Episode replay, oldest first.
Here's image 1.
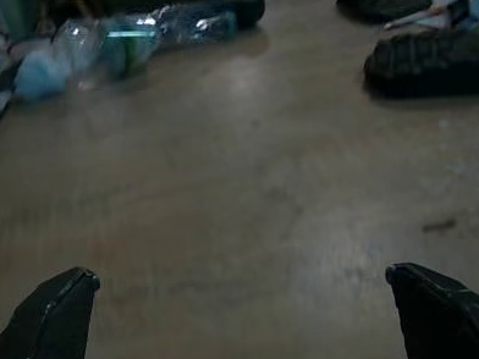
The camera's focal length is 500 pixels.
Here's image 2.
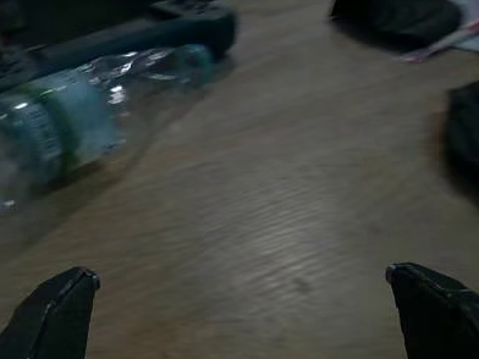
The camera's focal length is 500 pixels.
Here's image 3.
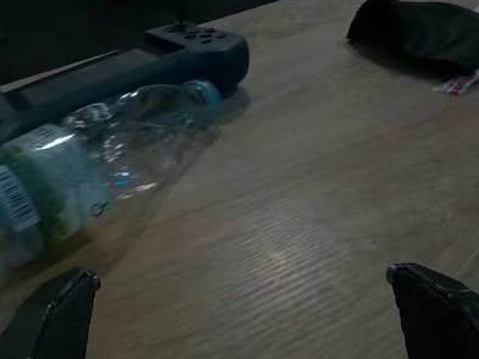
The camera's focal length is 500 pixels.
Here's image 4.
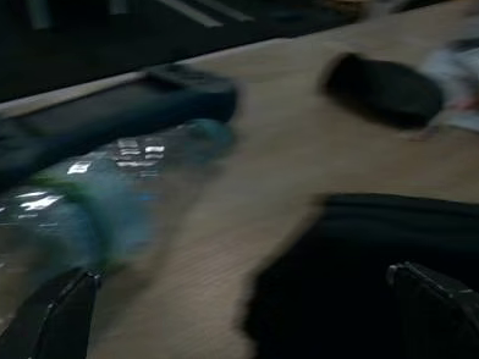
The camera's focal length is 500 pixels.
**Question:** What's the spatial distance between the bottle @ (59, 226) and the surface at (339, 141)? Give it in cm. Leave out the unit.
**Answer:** 23.8

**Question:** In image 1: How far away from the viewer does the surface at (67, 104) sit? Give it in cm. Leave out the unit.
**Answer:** 51.2

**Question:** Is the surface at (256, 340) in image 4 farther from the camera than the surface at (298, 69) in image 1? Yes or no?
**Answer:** No

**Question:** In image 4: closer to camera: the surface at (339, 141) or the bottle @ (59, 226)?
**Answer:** bottle @ (59, 226)

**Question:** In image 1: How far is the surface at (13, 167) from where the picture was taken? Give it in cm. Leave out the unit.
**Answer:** 41.2

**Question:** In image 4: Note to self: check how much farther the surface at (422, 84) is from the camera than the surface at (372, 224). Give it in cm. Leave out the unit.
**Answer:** 30.4

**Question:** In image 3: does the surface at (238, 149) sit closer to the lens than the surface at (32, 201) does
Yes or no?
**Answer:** No

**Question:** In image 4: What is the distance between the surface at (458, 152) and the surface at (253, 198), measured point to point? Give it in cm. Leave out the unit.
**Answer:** 16.7

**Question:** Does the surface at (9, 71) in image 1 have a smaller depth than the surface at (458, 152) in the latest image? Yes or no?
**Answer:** No

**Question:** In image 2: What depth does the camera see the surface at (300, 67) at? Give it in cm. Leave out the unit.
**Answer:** 41.2

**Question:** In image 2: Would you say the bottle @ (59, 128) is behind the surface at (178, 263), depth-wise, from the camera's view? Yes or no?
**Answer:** Yes

